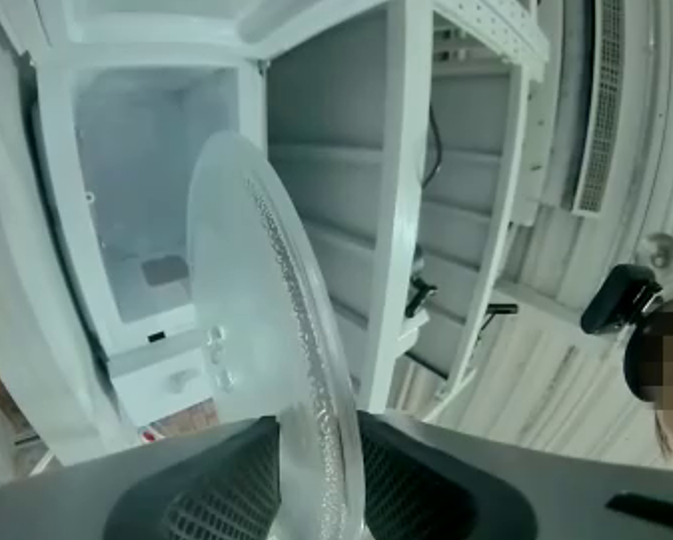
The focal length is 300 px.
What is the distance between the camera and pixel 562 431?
5.158 ft

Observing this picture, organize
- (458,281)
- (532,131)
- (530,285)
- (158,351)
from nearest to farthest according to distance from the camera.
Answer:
1. (158,351)
2. (458,281)
3. (532,131)
4. (530,285)

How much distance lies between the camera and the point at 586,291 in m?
1.300

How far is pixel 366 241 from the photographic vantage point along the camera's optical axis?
0.476 metres

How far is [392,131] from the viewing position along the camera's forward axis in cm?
34.4

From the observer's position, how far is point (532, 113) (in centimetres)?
102.0

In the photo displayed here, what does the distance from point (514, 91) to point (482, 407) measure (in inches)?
83.82

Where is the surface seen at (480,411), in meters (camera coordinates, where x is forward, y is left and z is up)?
(2.044, -1.077, -1.037)

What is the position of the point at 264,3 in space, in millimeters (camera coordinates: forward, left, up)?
(179, 50, 203)

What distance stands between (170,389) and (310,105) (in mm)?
495

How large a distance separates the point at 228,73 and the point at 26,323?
321 mm

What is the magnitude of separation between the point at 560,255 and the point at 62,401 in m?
1.808

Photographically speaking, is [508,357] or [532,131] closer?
[532,131]

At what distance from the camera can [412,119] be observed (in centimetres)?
33.8

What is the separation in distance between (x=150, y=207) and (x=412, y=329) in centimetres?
63.5

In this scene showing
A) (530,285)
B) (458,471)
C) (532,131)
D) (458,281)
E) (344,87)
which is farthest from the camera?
(530,285)

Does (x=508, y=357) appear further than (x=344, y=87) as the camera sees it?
Yes

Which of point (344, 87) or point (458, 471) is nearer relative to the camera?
point (458, 471)

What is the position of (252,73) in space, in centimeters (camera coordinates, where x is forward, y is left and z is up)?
(29.8, 9.2, 22.5)

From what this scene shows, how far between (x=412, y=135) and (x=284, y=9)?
0.694 feet

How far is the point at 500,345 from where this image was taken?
1.819 metres

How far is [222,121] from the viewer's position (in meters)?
0.338

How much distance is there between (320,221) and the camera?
0.556 metres
